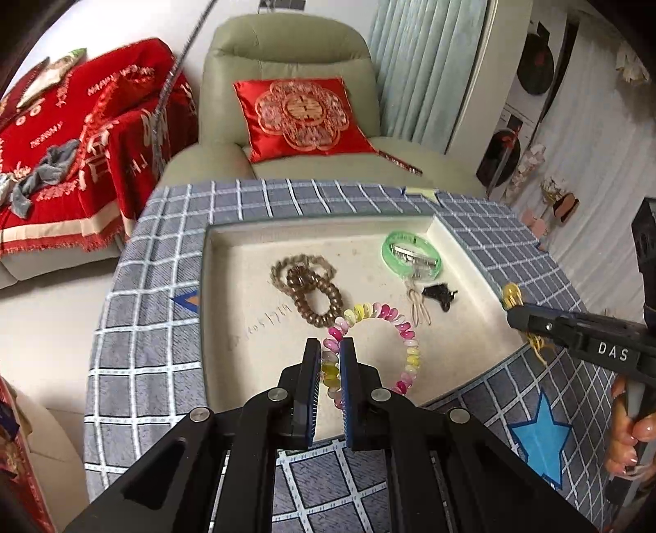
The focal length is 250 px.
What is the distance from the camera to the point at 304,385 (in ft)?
0.264

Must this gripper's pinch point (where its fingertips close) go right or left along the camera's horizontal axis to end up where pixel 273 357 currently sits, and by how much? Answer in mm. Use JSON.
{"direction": "left", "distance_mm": 45}

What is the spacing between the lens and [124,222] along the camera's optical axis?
0.546 metres

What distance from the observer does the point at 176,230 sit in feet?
0.885

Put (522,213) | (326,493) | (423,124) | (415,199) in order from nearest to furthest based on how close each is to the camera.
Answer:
(326,493) < (415,199) < (423,124) < (522,213)

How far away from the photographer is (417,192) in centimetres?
43.4

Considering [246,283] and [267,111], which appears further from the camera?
[267,111]

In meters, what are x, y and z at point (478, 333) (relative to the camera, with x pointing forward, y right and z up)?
(0.238, 0.160, -0.058)

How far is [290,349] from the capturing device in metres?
0.195

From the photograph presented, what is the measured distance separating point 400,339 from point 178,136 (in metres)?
1.217

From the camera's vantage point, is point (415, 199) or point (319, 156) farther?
point (319, 156)

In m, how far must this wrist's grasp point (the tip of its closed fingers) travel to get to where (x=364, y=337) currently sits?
0.090

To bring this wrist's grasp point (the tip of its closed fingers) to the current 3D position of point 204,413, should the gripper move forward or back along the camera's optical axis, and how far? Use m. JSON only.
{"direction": "back", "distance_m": 0.069}

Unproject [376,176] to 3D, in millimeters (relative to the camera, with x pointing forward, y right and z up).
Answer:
(640, 125, 282)

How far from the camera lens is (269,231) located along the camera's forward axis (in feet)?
0.855

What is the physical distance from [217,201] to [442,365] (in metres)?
0.343

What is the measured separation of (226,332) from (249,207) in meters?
0.191

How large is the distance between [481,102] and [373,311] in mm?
1178

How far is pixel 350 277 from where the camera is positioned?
0.256 meters

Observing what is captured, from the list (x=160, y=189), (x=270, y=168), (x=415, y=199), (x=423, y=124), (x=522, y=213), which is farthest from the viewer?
(x=522, y=213)

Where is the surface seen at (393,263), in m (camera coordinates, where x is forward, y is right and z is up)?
(0.268, 0.068, 0.019)

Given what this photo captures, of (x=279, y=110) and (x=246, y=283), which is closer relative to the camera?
(x=246, y=283)

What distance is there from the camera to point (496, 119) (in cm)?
82.6

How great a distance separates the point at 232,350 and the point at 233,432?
134 mm

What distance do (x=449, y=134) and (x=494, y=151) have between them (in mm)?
671

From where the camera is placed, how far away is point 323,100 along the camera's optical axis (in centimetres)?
70.0

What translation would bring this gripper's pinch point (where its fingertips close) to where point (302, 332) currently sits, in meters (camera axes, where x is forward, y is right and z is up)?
(0.076, -0.024, -0.009)
